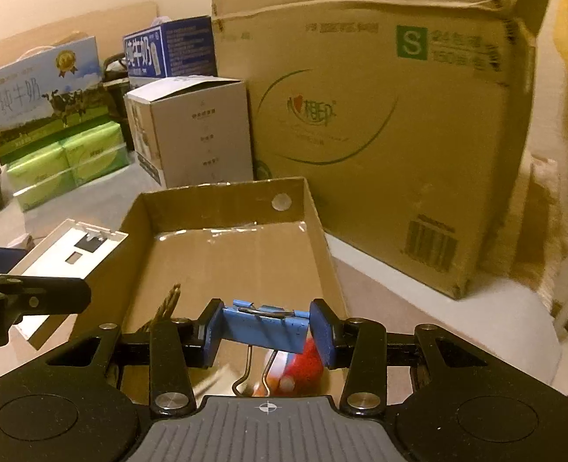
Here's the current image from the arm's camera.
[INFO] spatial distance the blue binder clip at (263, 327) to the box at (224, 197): 11.7in
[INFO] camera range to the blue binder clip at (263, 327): 4.8in
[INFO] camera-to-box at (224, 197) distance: 15.7in
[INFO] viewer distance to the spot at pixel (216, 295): 13.1in
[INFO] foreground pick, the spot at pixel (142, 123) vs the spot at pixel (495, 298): the spot at pixel (495, 298)
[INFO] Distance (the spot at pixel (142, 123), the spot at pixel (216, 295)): 9.2in
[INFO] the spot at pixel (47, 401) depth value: 1.8in
